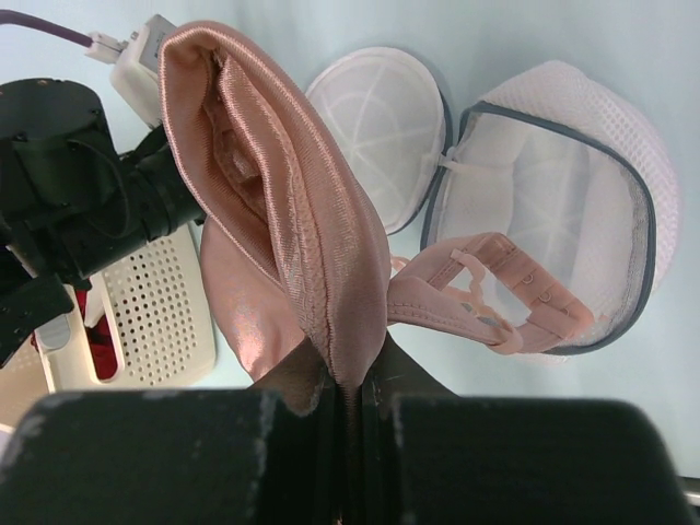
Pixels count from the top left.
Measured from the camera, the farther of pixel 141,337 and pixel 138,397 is pixel 141,337.
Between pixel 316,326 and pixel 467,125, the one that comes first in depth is pixel 316,326.
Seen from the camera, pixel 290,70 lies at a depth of 41 cm.
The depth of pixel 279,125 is 10 cm.
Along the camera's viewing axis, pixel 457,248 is 21 cm out.
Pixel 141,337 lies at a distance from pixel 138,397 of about 46 cm.
